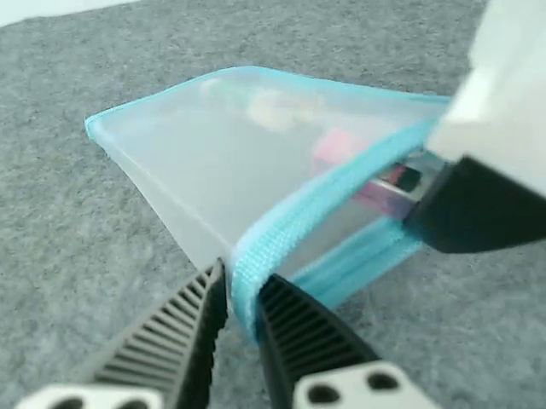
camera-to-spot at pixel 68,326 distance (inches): 7.6
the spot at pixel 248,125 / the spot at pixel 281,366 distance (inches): 6.9
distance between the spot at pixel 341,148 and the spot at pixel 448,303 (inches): 3.7
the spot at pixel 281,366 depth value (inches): 3.2
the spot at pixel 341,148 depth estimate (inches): 8.4
